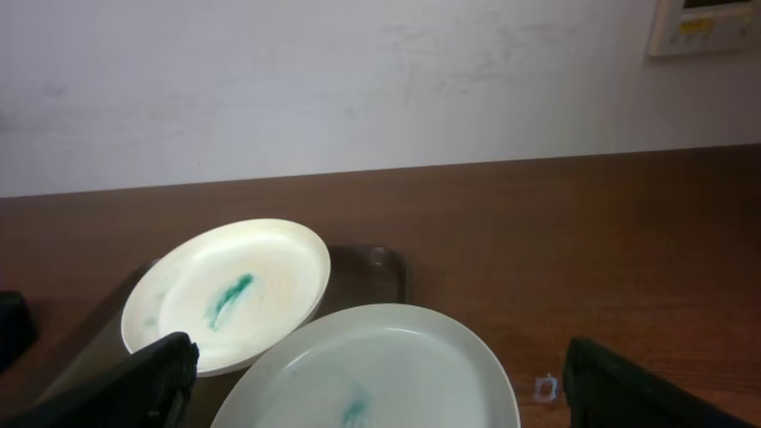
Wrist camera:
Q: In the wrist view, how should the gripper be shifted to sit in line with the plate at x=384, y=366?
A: 0.5 cm right, then 14.5 cm down.
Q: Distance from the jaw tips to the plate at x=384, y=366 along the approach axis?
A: 13.5 cm.
